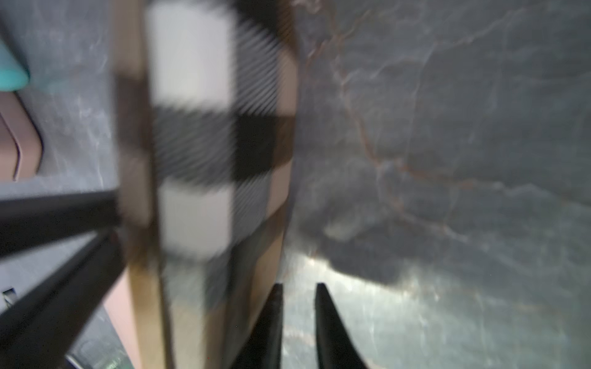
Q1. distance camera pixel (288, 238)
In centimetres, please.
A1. About 11.4 cm

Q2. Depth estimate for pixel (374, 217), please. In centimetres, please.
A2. About 9.4 cm

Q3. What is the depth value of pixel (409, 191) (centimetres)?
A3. About 8.6 cm

